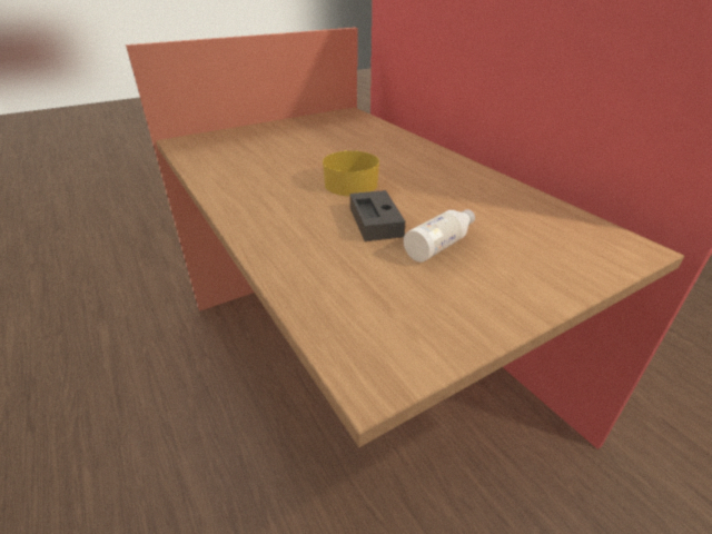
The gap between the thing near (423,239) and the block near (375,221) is 4 cm.
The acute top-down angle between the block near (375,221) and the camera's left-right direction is 78°.
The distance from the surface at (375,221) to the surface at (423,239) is 12 cm.
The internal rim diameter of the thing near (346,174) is 13 cm.
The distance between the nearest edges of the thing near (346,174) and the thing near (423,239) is 23 cm.
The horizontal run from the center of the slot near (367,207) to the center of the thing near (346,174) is 20 cm.
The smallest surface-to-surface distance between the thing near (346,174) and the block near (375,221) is 6 cm.
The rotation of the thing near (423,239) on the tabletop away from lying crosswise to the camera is 43°.
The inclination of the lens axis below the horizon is 35°.
